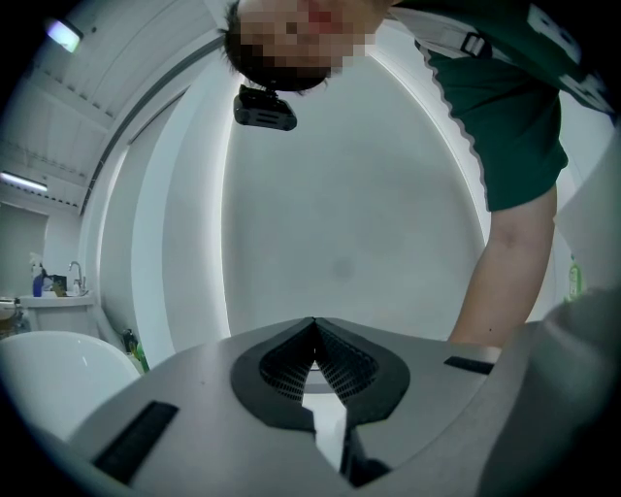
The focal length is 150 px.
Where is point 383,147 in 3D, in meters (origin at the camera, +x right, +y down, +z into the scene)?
(0.211, -0.292, 0.343)

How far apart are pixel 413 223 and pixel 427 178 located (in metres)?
0.15

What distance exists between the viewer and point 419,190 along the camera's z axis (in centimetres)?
31.2

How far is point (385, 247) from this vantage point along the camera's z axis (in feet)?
1.03

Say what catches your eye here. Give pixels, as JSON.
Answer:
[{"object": "bottles", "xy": [39, 284]}]

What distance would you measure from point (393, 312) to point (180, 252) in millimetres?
505

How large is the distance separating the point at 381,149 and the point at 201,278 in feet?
1.95

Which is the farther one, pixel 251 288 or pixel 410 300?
pixel 251 288

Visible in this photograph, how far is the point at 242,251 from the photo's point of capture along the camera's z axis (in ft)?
1.24

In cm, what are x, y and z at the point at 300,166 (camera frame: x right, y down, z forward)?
(-2.7, -23.2, 38.0)

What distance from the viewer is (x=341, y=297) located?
0.32 m

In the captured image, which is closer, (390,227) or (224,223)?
(390,227)

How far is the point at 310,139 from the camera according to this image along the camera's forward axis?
1.274 ft

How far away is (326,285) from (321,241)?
0.345ft

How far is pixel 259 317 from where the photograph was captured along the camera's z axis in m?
0.35

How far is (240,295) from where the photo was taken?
36.1 cm

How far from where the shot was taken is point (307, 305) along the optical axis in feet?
1.09
